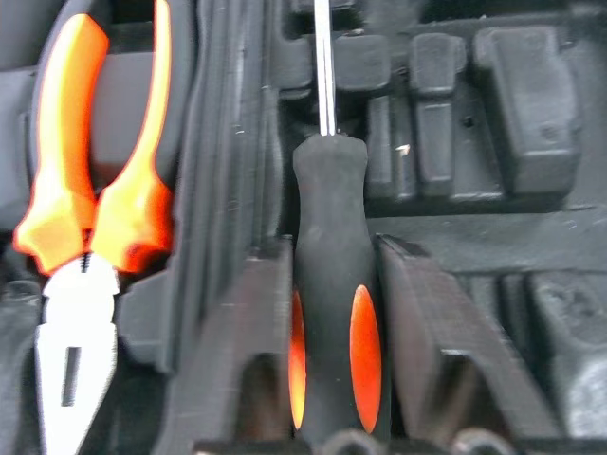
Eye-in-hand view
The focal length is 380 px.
Find the depth of the black-and-orange screwdriver at (327, 285). A rough figure will do.
0.08 m
What distance separates the point at (205, 94) from the camera? A rough figure will do.
0.11 m
is the point at (230, 255) further away than 0.06 m from cam
(Y/N)
Y
checking depth order, the point at (422, 262) or the point at (101, 201) nearer the camera?
the point at (422, 262)
need distance the point at (422, 262) to the black-and-orange screwdriver at (327, 285)
A rough figure will do.
0.02 m
How far is the point at (587, 372) from me, looking through this camera? A rough figure will do.
0.08 m
Which is closer: the point at (18, 63), the point at (550, 79)?
the point at (550, 79)
